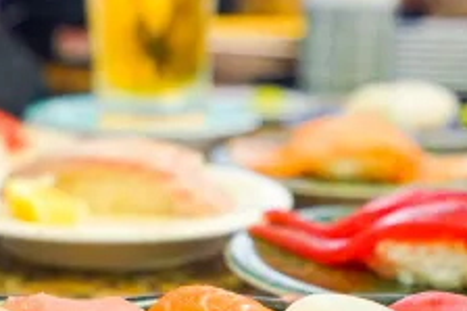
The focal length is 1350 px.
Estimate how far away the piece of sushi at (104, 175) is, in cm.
61.5
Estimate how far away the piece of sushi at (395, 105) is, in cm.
85.1
